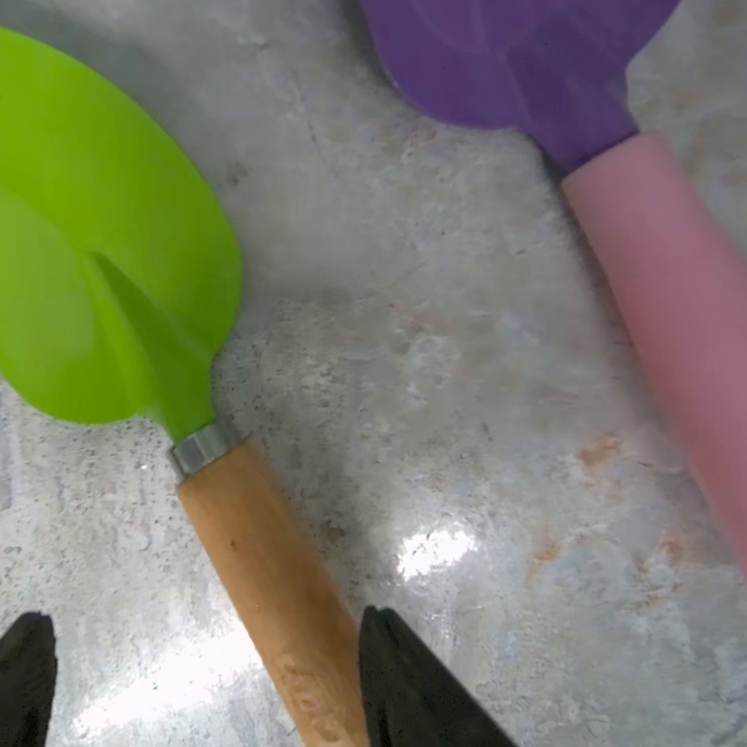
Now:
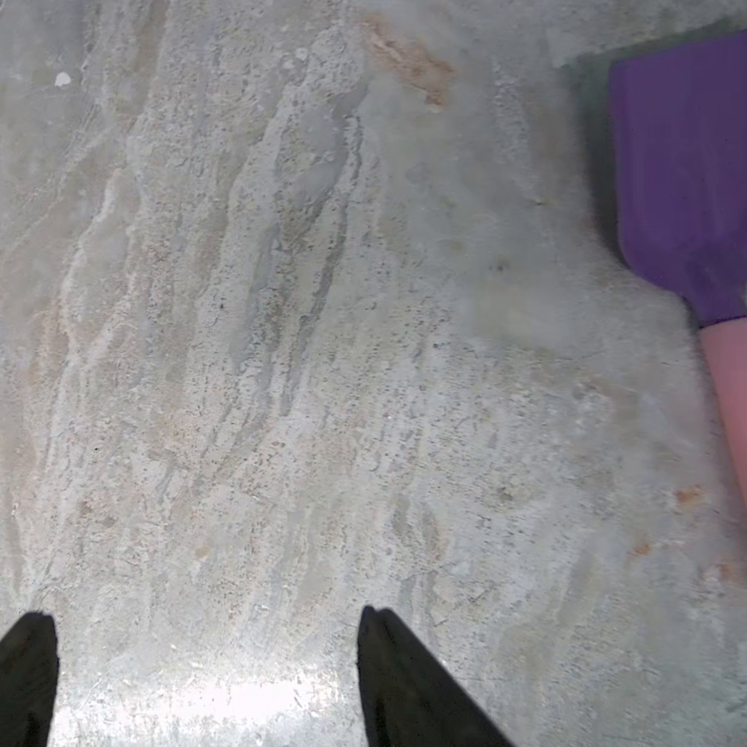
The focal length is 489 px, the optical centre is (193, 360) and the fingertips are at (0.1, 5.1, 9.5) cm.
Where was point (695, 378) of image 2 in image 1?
[574, 261]
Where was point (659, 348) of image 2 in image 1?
[507, 229]
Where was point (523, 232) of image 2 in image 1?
[253, 105]
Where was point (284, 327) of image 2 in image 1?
out of view
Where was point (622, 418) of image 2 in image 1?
[473, 364]
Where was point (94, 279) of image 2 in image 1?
out of view
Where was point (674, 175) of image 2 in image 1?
out of view
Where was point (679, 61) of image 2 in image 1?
out of view
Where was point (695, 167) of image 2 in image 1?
out of view
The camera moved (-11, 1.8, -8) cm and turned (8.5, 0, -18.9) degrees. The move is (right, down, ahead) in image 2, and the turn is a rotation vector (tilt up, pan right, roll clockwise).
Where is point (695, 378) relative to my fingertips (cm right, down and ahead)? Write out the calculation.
Match in image 1: (574, 261)
Lens distortion: small
With the camera's turn undone = (574, 261) rotated by (-8.5, 0, 18.9) degrees = (574, 461)
Parallax in x = 574 - 695 = -121 px
Pixels from centre = 574 - 193 = 381 px
Depth = (focal length * move right - pixels from centre * move ahead) / parallax = (489 * (-11) - 381 * (-8)) / (-121) = (-5379 - (-3048)) / (-121) = -2331 / (-121) = 19.3 cm
Right of the camera = (x - centre x) * depth / focal length = (695 - 193) * 19.3 / 489 = 19.8 cm
Down from the camera = (y - centre y) * depth / focal length = (378 - 360) * 19.3 / 489 = 0.7 cm
Offset = (right, down, depth) - fingertips = (19.8, 0.7, 19.3) - (0.1, 5.1, 9.5) = (19.7, -4.4, 9.8) cm
Between the fingers? no
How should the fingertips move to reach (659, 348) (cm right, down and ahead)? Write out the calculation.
Match in image 1: (507, 229)
Lens distortion: small
With the camera's turn undone = (507, 229) rotated by (-8.5, 0, 18.9) degrees = (517, 409)
Parallax in x = 517 - 659 = -142 px
Pixels from centre = 517 - 193 = 324 px
Depth = (focal length * move right - pixels from centre * move ahead) / parallax = (489 * (-11) - 324 * (-8)) / (-142) = (-5379 - (-2592)) / (-142) = -2787 / (-142) = 19.6 cm
Right of the camera = (x - centre x) * depth / focal length = (659 - 193) * 19.6 / 489 = 18.7 cm
Down from the camera = (y - centre y) * depth / focal length = (348 - 360) * 19.6 / 489 = -0.5 cm
Offset = (right, down, depth) - fingertips = (18.7, -0.5, 19.6) - (0.1, 5.1, 9.5) = (18.6, -5.6, 10.1) cm
Between the fingers? no
